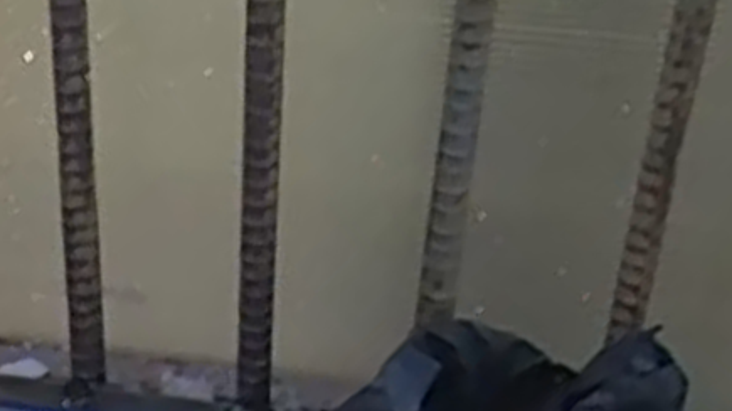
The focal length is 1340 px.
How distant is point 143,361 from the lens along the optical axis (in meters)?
0.899

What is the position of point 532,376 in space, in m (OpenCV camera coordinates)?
(0.095, 0.098, 0.779)

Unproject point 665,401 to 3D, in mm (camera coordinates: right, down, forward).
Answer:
(157, 104, 728)

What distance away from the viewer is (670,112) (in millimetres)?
699

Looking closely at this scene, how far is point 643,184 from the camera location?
2.377 feet

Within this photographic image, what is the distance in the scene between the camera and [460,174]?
72.1 centimetres

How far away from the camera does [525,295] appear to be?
0.777 metres

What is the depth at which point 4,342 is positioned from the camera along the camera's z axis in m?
0.898

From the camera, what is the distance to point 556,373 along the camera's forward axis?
2.551 ft

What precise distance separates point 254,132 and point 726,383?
1.312 feet

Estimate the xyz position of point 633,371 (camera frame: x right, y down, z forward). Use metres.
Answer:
(0.141, 0.089, 0.730)

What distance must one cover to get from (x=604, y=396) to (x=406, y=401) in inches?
4.34

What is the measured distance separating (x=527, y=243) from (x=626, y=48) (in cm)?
13.1

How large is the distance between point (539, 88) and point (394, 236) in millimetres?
152

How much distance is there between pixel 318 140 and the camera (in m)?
0.843

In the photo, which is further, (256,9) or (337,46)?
(337,46)

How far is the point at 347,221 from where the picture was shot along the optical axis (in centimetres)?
85.5

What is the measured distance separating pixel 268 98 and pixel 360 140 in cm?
13.0

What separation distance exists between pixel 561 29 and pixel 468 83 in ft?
0.201
